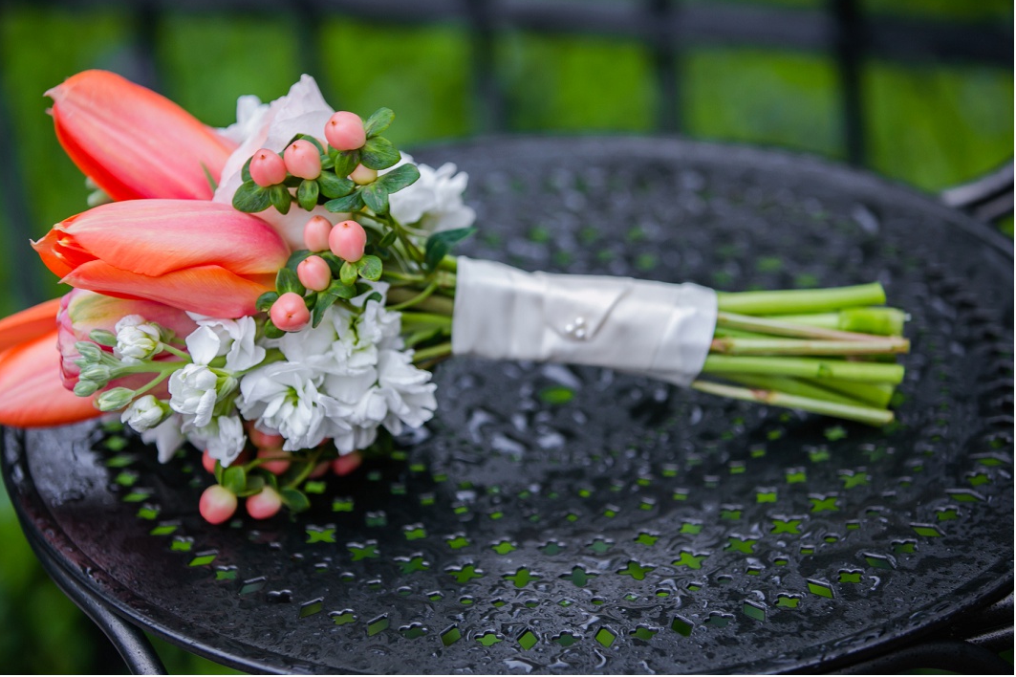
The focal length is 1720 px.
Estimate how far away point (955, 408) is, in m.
0.541
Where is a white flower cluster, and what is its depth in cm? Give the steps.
Position in the image: (289, 384)
Opposite edges: (123, 412), (426, 371)
Size in the image = sqrt((426 - 123)^2 + (412 - 371)^2) = 306 px
True size: about 8.8 cm
Distance from the camera = focal length * true size / size in the image = 1720 * 8.8 / 306 = 49.5 cm
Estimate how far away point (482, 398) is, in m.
0.576
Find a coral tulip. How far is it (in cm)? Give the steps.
Position in the image: (168, 254)
Opposite edges: (33, 245), (283, 263)
Size in the image = sqrt((283 - 33)^2 + (263 - 245)^2) = 251 px
True size: about 6.9 cm
Distance from the camera = focal length * true size / size in the image = 1720 * 6.9 / 251 = 47.3 cm
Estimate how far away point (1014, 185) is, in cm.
67.0
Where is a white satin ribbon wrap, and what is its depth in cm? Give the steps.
Position in the image: (584, 319)
Opposite edges: (455, 306), (712, 336)
Size in the image = sqrt((712 - 455)^2 + (336 - 306)^2) = 259 px
True size: about 8.2 cm
Distance from the camera = focal length * true size / size in the image = 1720 * 8.2 / 259 = 54.5 cm
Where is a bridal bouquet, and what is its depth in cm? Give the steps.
Position in the image: (347, 297)
Opposite edges: (45, 263), (905, 346)
Size in the image = sqrt((905 - 45)^2 + (346 - 263)^2) = 864 px
True size: about 25.1 cm
Distance from the camera = focal length * true size / size in the image = 1720 * 25.1 / 864 = 50.0 cm
